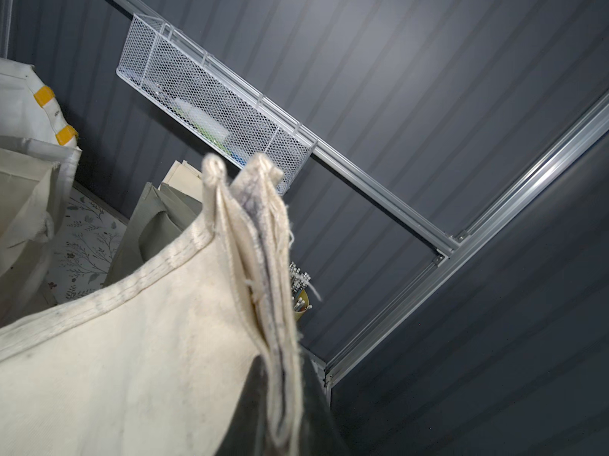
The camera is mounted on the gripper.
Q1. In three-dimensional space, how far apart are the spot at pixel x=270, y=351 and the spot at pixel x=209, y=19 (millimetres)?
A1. 636 millimetres

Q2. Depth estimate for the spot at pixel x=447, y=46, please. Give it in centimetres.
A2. 47.9 centimetres

